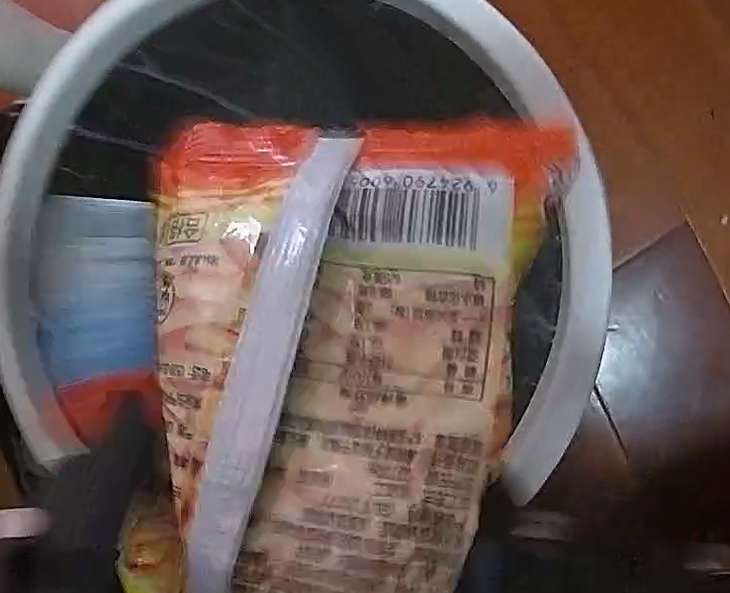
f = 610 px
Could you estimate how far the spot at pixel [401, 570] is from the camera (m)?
0.083 meters
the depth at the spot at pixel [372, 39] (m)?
0.232 meters
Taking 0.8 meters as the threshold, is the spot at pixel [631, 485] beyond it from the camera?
no
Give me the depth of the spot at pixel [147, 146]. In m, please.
0.285 meters
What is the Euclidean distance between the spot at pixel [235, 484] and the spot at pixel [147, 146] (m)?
0.244 meters
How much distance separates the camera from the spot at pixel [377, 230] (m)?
0.084 meters
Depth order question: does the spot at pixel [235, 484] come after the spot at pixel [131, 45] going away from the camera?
no
